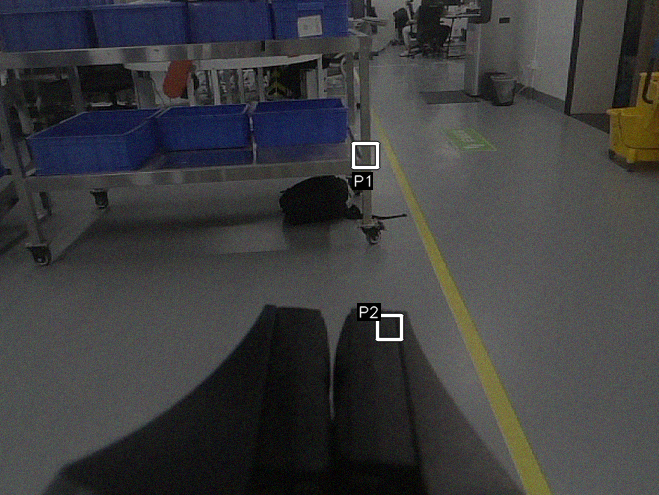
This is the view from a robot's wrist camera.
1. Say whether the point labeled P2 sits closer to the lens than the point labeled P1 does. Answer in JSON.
{"estimate": true}
